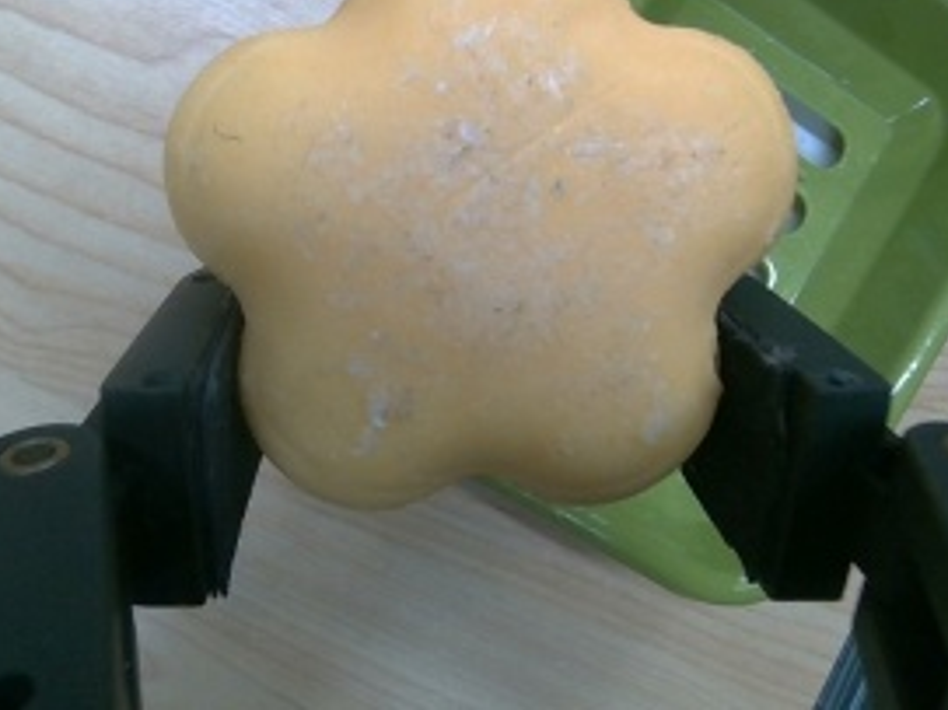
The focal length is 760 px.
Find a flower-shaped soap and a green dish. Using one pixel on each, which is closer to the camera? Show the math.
Flower-shaped soap: at (474, 194), depth ≈ 6.9 cm
Green dish: at (907, 99), depth ≈ 17.1 cm
Comparison: 6.9 < 17.1
Closer: flower-shaped soap
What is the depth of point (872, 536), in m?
0.070
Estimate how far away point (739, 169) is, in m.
0.070
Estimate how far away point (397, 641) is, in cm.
17.3
